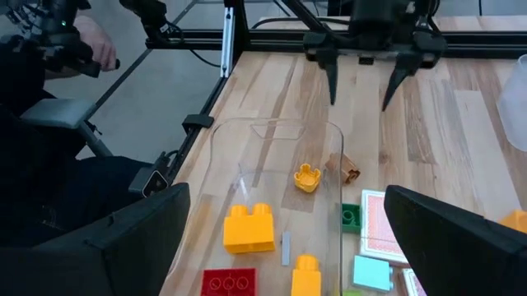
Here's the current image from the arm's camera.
- From the wrist camera, does the yellow brick @ 248,228 show up left or right of the gripper?
- Left.
- Work out whether, in its camera frame, the gripper shifts up or down to point straight at the yellow brick @ 248,228.
- Down.
- What is the forward (approach-axis) distance from the jaw tips to the yellow brick @ 248,228? Round it. Don't use digits.
- Nineteen centimetres.
